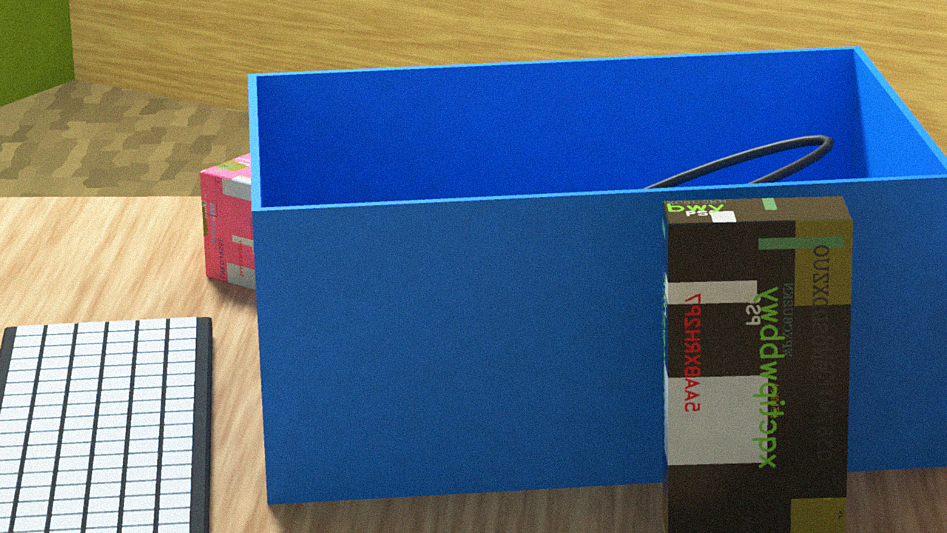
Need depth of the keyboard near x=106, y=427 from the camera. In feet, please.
5.3
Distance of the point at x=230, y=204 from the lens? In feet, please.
6.1
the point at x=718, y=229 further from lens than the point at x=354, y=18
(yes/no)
no
